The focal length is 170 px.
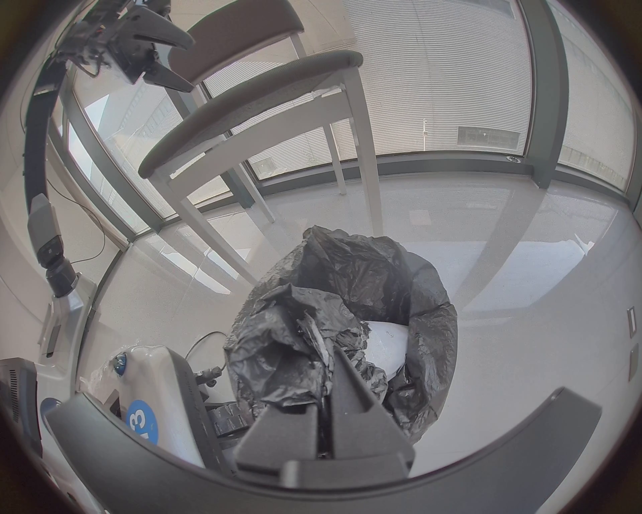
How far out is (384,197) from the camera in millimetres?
611

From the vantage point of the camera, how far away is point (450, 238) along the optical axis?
415mm

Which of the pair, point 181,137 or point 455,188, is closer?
point 181,137

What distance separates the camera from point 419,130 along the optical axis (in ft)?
1.833

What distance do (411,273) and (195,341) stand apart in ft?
2.212

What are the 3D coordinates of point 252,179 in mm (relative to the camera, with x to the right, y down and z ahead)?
(-388, -443, 892)

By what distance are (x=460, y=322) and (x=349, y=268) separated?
1.001 ft

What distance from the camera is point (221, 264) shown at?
685mm

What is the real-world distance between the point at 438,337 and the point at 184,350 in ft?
2.386

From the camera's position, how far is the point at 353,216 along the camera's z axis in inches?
23.57

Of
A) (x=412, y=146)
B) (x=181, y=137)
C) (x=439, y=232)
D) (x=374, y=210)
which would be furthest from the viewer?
(x=412, y=146)

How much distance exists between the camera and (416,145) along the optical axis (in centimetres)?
61.3

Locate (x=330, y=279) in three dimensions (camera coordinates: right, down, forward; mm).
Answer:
(12, 28, 218)

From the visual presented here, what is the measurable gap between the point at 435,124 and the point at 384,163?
0.938 feet

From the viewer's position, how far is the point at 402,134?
0.595 meters

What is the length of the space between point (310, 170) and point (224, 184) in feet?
2.061

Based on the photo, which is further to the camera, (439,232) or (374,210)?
(439,232)

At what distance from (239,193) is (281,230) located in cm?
39.7

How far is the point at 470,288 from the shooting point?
0.322 metres

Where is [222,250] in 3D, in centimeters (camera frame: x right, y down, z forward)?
(-21.1, -1.5, 34.0)

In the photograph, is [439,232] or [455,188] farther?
[455,188]

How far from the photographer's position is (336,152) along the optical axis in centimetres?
56.4

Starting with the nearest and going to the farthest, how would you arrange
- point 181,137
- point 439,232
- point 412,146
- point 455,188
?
point 181,137 < point 439,232 < point 455,188 < point 412,146
